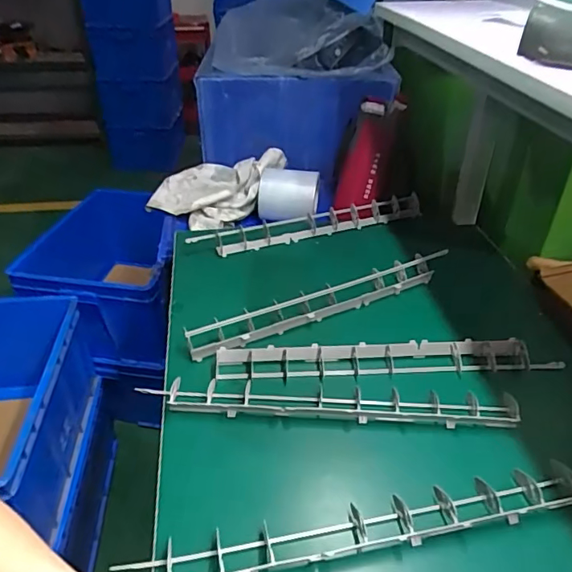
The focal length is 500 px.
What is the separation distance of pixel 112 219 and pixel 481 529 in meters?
1.711

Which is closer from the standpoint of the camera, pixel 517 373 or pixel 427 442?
pixel 427 442

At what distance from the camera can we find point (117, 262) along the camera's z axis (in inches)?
78.22

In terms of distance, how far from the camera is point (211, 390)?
646mm

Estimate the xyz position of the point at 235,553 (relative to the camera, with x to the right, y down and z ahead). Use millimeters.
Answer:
(-49, 263, 491)

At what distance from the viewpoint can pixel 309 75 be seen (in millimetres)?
1275

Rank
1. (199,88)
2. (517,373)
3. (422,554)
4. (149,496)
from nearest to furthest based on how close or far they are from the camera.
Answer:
(422,554) < (517,373) < (199,88) < (149,496)

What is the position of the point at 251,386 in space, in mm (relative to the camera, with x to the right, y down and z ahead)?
(-45, 130, 651)

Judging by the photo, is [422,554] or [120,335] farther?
[120,335]

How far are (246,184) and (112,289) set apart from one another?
46.3 centimetres

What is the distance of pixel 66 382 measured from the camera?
48.99 inches

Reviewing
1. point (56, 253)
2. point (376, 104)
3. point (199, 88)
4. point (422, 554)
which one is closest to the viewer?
point (422, 554)

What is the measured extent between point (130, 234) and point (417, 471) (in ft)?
5.176

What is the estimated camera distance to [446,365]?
69.4 centimetres

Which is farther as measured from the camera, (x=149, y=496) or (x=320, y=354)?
(x=149, y=496)

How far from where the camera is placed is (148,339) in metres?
1.526

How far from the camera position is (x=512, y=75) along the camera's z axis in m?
0.453

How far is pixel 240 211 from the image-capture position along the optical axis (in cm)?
115.9

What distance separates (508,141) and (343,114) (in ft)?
1.420

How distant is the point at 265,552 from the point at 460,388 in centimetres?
31.8

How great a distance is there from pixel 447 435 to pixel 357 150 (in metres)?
0.741

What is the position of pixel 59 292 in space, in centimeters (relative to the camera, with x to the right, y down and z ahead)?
(-61.6, 1.9, 136.3)

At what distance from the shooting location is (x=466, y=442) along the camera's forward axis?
598 millimetres
